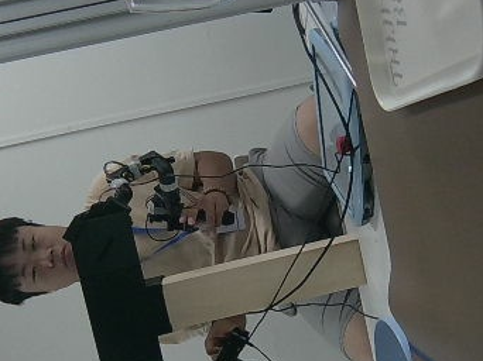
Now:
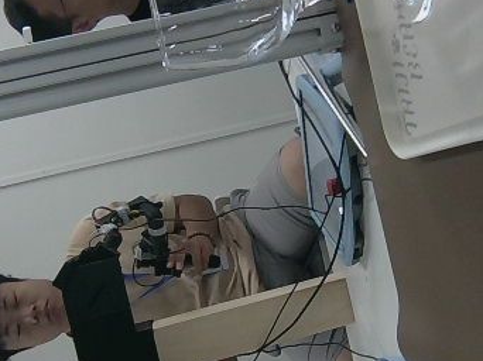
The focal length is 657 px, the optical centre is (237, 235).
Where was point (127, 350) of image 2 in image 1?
[136, 304]
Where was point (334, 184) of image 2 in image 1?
[342, 141]
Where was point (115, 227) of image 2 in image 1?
[125, 182]
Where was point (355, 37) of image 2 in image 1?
out of view
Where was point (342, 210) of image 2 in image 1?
[351, 169]
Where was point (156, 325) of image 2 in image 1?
[166, 280]
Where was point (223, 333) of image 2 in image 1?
[232, 291]
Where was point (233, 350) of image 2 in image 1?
[242, 308]
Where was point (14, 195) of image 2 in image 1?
[40, 150]
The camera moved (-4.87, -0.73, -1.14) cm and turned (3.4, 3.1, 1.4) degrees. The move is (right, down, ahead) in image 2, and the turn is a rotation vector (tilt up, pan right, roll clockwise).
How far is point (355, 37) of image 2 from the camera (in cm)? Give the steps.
Match in image 1: out of view, so can't triangulate
Depth ≈ 63.3 cm
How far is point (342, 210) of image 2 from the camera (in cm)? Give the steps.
Match in image 1: (351, 169)
Lens distortion: small
With the camera's turn undone = (351, 169) rotated by (-3.4, -3.1, -1.4) degrees = (313, 206)
Disparity in x = 313 - 342 = -29 px
Pixels from centre = 313 - 237 = 76 px
Depth = (focal length * move right - pixels from centre * move ahead) / disparity = (657 * (-4.87) - 76 * (-1.14)) / (-29) = (-3199.59 - (-86.64)) / (-29) = -3112.95 / (-29) = 107.3 cm
